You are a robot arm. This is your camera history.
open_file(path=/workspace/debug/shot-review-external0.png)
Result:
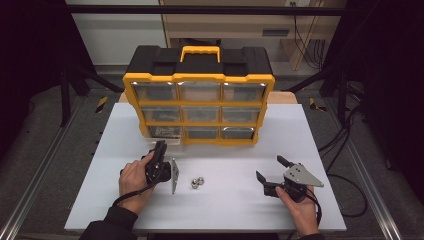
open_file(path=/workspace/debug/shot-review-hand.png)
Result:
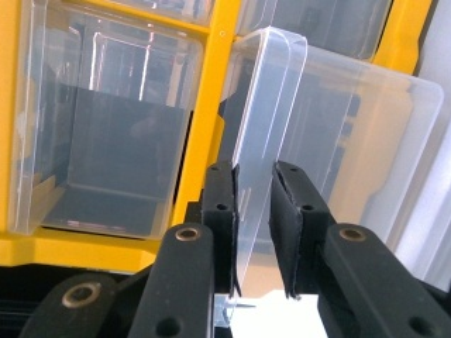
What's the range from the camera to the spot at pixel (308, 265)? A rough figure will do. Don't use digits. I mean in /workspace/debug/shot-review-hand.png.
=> seven centimetres
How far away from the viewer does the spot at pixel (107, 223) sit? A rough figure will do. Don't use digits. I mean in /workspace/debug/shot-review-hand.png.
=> seventeen centimetres
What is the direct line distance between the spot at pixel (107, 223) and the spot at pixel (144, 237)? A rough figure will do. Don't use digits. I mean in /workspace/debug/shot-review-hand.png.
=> two centimetres
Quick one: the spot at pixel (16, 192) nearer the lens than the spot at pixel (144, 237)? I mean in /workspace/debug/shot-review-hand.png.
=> yes
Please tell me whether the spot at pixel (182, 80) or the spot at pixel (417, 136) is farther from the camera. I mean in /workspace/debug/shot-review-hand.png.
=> the spot at pixel (182, 80)
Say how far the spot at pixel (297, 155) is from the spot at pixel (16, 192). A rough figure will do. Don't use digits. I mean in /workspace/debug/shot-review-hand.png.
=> thirteen centimetres
